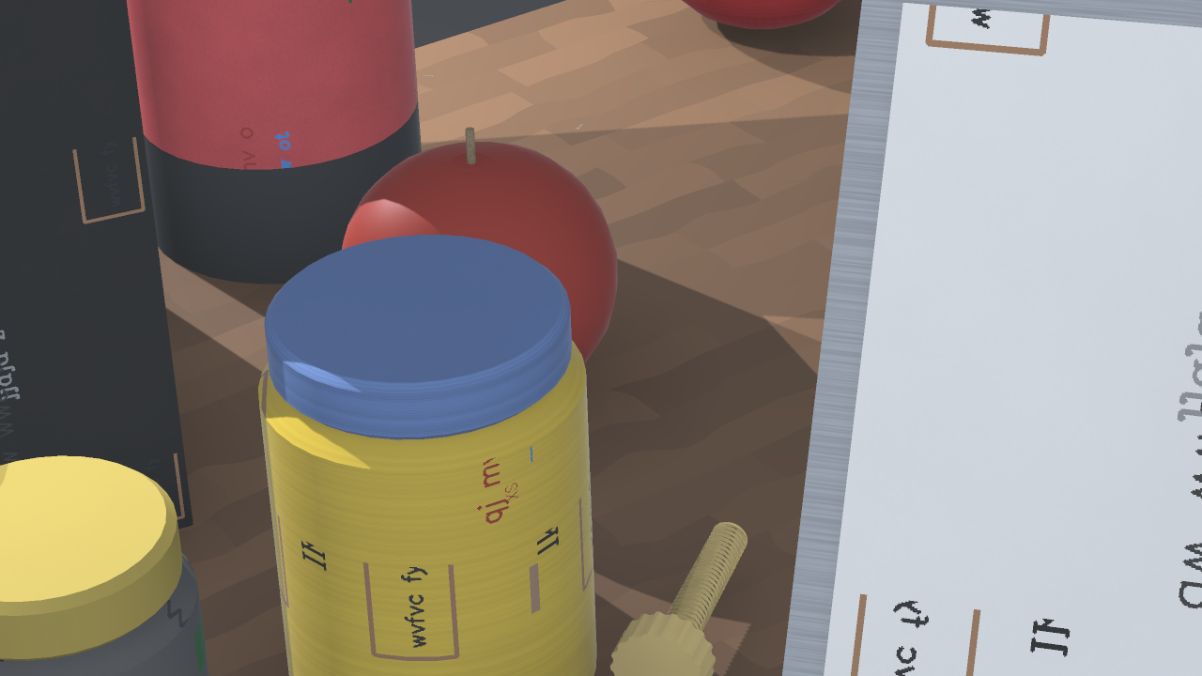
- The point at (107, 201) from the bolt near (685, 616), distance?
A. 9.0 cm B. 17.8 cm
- B
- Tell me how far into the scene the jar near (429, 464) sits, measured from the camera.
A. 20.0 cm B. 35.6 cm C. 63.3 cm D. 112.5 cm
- C
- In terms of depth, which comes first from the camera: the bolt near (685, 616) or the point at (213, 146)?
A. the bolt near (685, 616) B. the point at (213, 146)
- A
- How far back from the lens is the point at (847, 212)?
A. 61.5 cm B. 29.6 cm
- A
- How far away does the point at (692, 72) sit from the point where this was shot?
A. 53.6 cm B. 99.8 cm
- B
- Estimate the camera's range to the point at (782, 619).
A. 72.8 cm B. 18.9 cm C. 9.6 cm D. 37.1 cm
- A
